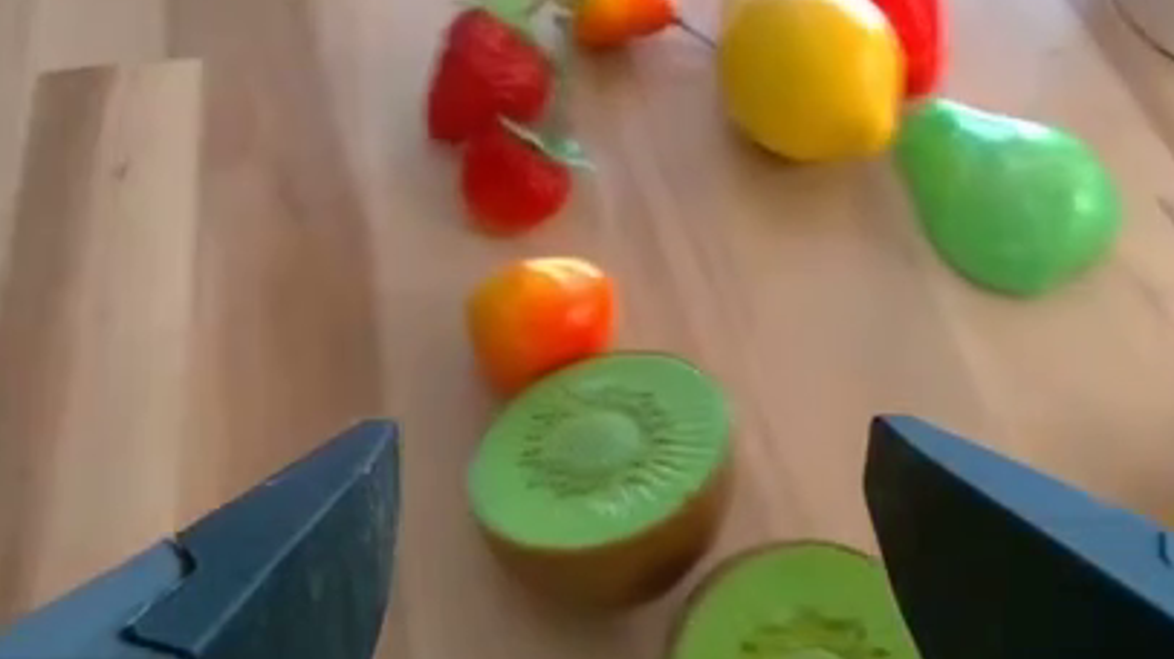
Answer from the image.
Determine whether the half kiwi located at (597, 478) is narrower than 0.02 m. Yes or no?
No
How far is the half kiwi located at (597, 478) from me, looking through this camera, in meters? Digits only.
0.164
